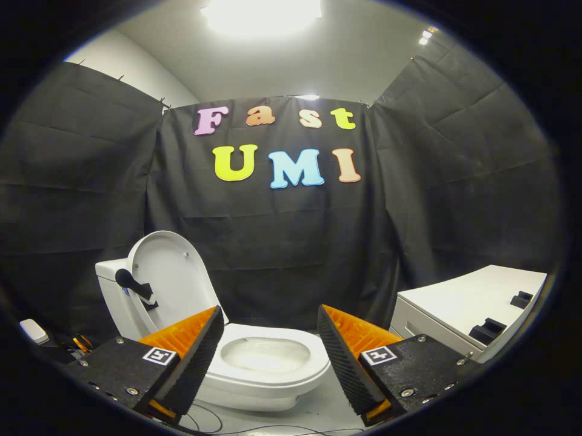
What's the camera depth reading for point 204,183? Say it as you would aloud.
Five feet.
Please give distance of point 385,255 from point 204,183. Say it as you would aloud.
Five feet.
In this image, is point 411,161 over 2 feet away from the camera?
Yes.
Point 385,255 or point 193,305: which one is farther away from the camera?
Point 385,255.
